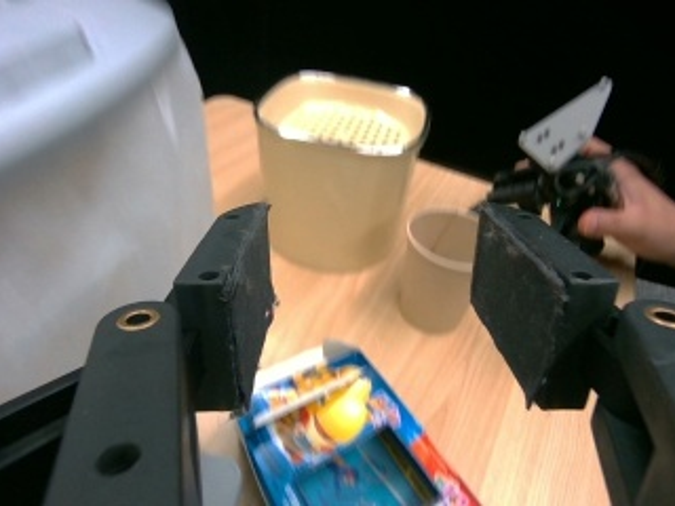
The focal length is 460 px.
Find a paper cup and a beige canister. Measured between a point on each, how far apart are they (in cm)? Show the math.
Paper cup: pixel (437, 270), depth ~ 32.5 cm
Beige canister: pixel (342, 167), depth ~ 34.8 cm
Gap in the image plane ~ 10.3 cm
Depth gap = 34.8 - 32.5 = 2.3 cm
Total distance = sqrt(gap in the image plane**2 + depth gap**2) = sqrt(10.3**2 + 2.3**2) = 10.6 cm
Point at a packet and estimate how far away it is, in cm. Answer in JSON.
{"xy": [349, 433], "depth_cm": 26.1}
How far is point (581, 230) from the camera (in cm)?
39.6
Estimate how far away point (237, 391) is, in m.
0.083
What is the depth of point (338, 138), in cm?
40.2
